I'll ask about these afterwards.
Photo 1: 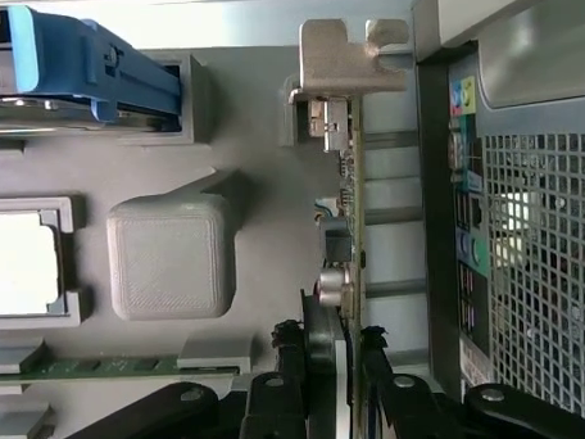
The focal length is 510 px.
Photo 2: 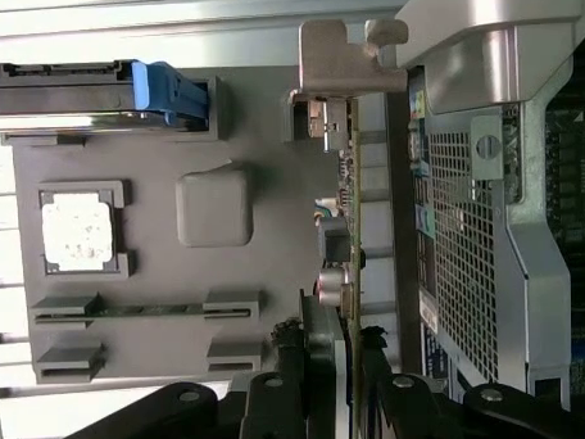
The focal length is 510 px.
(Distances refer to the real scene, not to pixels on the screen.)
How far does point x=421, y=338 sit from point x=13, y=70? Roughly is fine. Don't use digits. Twenty-eight centimetres
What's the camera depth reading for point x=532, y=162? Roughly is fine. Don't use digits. Nineteen centimetres
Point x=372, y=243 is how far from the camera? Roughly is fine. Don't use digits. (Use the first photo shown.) Twenty-seven centimetres
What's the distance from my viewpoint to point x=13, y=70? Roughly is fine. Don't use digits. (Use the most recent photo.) Eighteen centimetres
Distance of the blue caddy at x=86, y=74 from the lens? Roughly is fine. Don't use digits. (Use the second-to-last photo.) Eleven centimetres
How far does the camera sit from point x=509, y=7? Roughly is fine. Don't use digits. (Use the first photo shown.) Fourteen centimetres
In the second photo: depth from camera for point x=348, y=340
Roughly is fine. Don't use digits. Fourteen centimetres
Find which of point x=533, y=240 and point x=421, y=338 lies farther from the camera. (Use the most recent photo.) Point x=421, y=338
